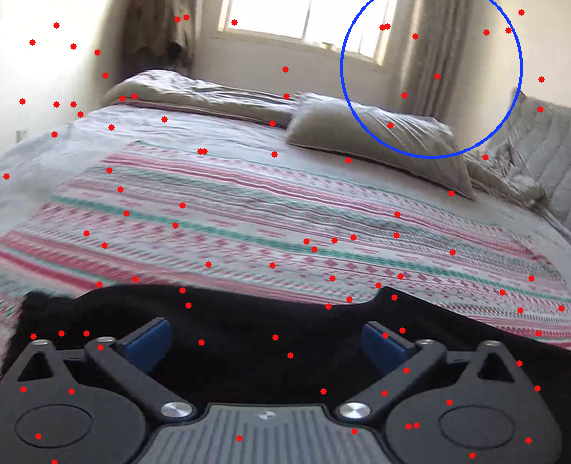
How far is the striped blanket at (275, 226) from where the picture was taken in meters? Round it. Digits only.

0.4

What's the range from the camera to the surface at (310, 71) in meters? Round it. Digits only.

2.2

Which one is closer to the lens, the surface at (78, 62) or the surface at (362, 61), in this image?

surface at (78, 62)

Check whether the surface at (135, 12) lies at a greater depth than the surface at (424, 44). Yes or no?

no

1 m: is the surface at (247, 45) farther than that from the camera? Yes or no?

yes

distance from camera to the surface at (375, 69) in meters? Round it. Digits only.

2.1

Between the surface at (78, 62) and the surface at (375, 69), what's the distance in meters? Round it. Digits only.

2.1

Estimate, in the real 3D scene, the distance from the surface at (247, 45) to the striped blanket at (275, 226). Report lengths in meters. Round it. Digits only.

2.2

